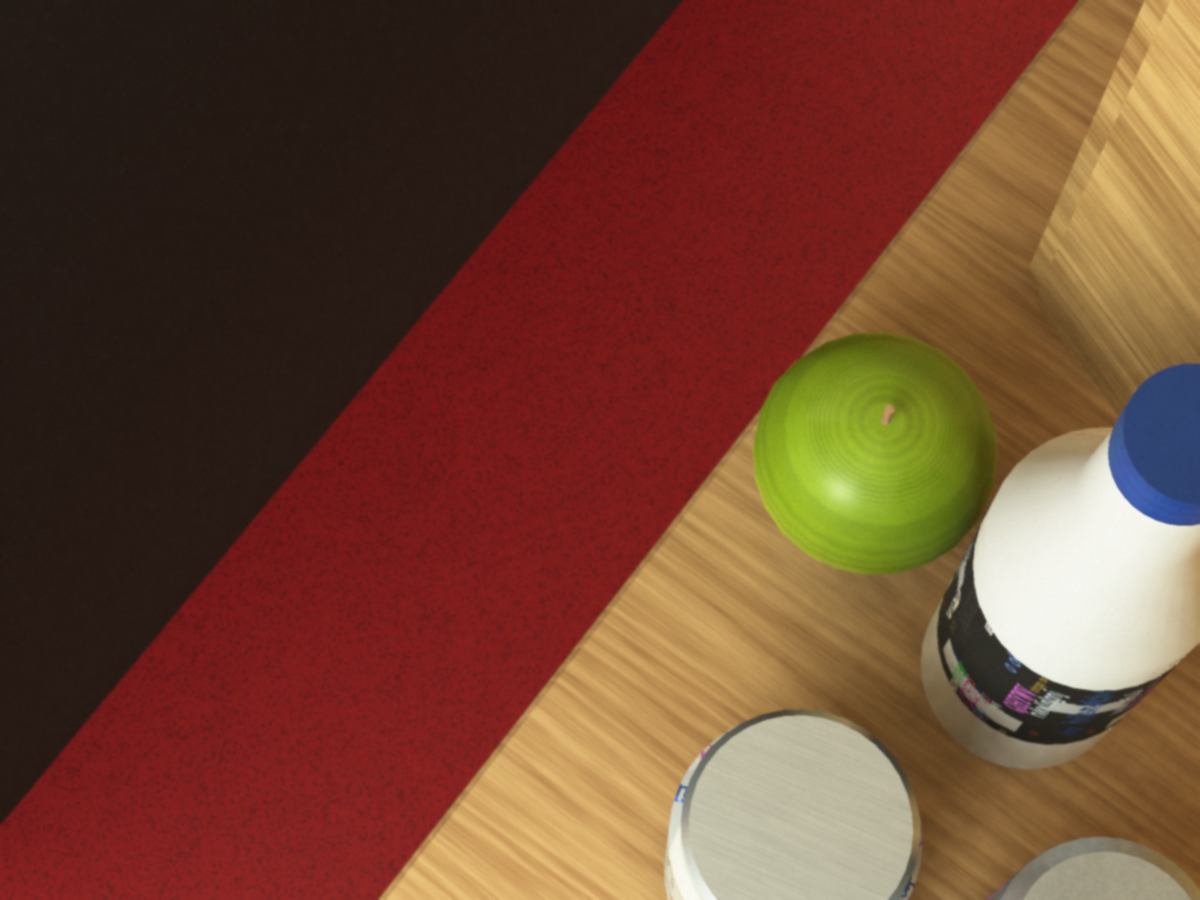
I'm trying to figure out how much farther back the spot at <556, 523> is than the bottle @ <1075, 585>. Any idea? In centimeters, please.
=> 108.8 cm
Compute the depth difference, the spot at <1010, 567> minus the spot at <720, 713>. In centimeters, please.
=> -13.9 cm
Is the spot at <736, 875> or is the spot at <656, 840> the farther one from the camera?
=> the spot at <656, 840>
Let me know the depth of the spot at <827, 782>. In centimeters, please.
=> 63.5 cm
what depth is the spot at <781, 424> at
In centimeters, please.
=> 70.6 cm
